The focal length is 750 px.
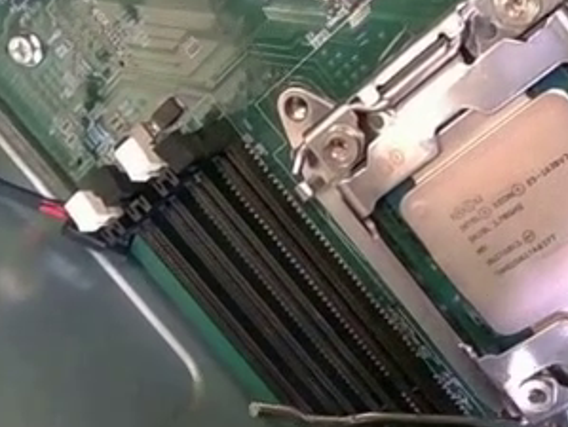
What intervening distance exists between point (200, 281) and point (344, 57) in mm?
67

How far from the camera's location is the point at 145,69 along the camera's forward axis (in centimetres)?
18.0

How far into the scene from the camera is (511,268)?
150 mm

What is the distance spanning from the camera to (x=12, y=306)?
17.1 cm

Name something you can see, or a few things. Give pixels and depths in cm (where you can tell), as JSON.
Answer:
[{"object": "thin wire socket lever", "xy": [342, 422]}, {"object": "cpu", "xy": [538, 232], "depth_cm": 14.5}]

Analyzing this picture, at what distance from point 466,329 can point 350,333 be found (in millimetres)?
29

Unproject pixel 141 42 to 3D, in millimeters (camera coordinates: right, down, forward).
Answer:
(-32, -39, 178)

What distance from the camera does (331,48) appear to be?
0.523 feet

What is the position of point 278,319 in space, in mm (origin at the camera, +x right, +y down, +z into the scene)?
(-1, 26, 184)

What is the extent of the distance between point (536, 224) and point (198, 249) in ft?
0.270

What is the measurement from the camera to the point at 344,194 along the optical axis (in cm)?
16.2

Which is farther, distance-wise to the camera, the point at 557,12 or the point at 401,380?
the point at 401,380

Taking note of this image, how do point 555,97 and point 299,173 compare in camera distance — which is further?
point 299,173

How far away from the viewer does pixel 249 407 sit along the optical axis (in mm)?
199

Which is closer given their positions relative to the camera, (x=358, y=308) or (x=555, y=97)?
(x=555, y=97)

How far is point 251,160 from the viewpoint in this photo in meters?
0.174

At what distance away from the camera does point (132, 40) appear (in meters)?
0.179

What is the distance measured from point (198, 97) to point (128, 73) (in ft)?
0.061
